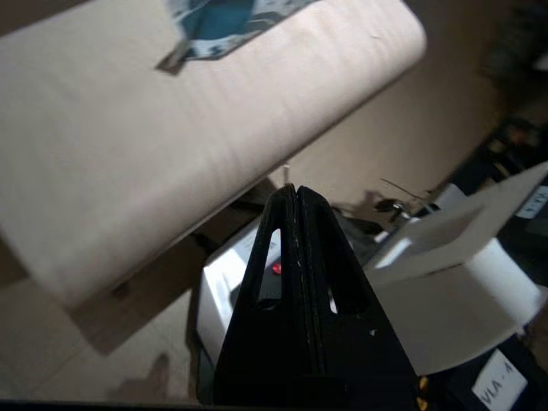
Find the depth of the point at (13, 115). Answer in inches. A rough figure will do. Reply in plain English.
Somewhere near 11 in.
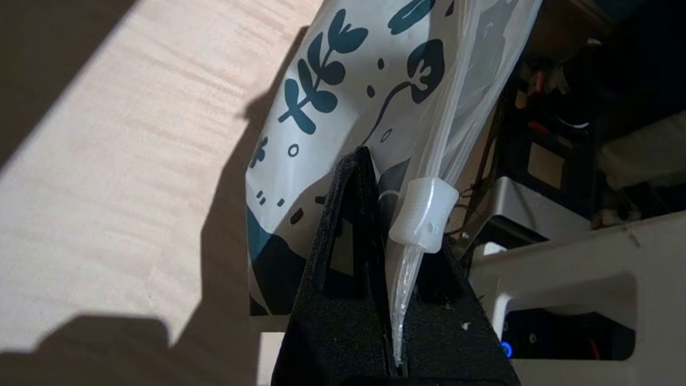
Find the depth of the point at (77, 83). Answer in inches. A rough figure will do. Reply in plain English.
Somewhere near 9 in.
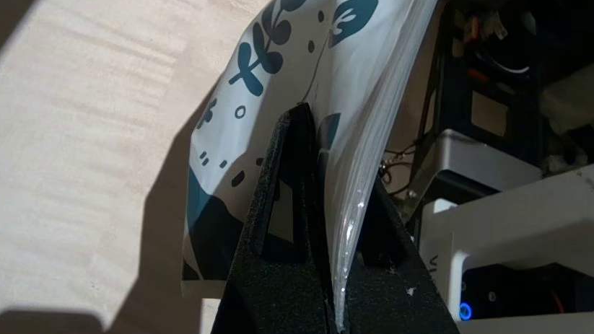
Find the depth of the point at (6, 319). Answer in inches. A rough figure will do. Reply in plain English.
Somewhere near 7 in.
